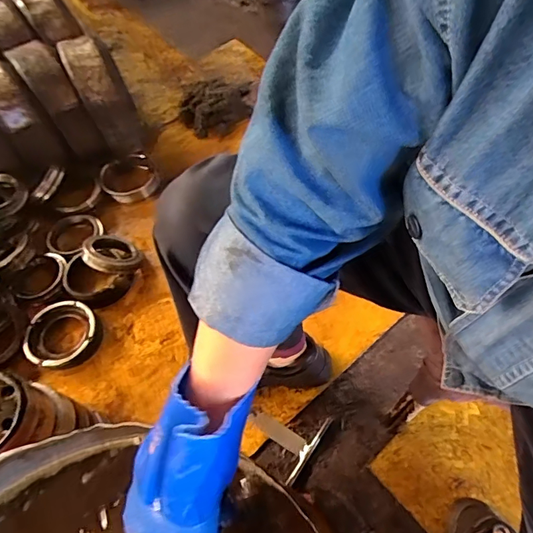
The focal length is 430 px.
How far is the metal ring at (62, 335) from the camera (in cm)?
81.6
